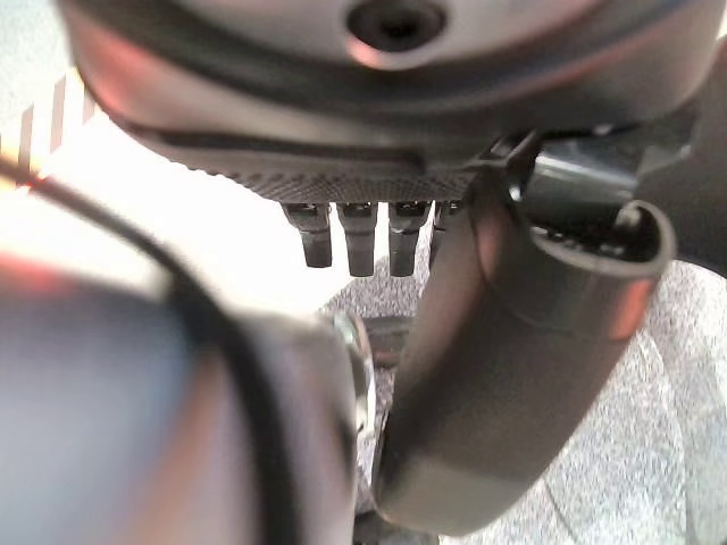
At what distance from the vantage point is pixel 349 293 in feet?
1.62

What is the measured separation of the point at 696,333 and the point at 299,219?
640 mm

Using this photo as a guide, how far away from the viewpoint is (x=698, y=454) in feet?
1.65

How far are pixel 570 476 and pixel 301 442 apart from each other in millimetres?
542

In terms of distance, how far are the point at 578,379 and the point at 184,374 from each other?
0.07 metres

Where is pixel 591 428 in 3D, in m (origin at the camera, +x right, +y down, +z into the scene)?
(0.299, 0.202, 0.495)

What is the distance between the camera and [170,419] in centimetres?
5.5

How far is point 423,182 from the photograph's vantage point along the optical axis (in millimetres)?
76

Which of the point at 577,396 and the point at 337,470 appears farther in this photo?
the point at 337,470

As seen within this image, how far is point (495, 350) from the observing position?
66mm

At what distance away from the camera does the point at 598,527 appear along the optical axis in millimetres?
482

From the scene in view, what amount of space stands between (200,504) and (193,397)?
0.02m

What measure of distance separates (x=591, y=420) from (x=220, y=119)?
590 mm

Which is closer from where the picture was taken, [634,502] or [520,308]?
[520,308]

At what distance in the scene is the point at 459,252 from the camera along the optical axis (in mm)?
70

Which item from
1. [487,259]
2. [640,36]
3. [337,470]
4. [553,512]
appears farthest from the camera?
[553,512]

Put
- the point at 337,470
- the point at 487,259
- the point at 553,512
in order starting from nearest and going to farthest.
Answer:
the point at 487,259, the point at 337,470, the point at 553,512

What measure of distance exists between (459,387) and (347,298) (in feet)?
1.39

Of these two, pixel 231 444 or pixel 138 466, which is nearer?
pixel 138 466

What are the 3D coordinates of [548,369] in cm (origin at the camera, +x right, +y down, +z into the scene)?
(3.1, 1.5, 6.4)

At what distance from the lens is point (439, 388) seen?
0.257 feet

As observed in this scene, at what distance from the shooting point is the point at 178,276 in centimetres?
8.1

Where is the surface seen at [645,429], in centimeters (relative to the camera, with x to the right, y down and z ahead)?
(38.1, 20.6, 50.0)
